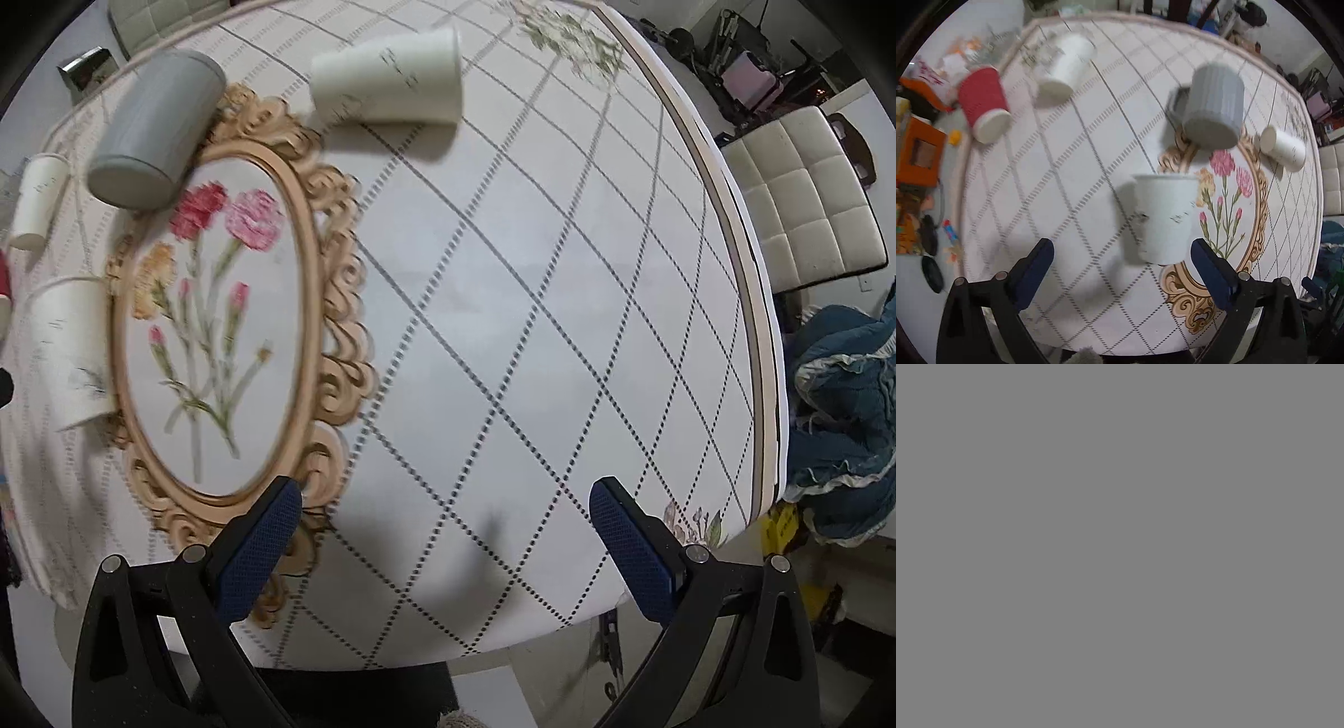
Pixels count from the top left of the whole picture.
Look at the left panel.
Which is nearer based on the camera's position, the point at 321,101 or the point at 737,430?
the point at 321,101

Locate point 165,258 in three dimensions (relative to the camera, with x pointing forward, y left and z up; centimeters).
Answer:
(16.0, 18.3, 7.9)

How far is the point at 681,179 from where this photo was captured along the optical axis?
0.673ft

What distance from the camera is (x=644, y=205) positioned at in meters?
0.198

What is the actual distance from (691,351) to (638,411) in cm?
6.6

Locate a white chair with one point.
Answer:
[800,201]

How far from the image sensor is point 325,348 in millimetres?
171

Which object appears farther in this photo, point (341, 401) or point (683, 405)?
point (683, 405)

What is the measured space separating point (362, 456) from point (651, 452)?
17.7 cm

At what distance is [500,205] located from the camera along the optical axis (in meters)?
0.185

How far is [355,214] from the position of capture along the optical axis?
0.175 meters

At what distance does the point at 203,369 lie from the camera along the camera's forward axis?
0.533 ft

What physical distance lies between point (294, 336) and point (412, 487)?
101mm

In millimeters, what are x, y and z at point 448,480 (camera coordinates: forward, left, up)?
(177, -1, -53)

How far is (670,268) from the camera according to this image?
0.649ft

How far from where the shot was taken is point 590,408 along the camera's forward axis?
18.7 cm

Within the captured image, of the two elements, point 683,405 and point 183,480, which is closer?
point 183,480

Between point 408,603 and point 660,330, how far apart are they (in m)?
0.233
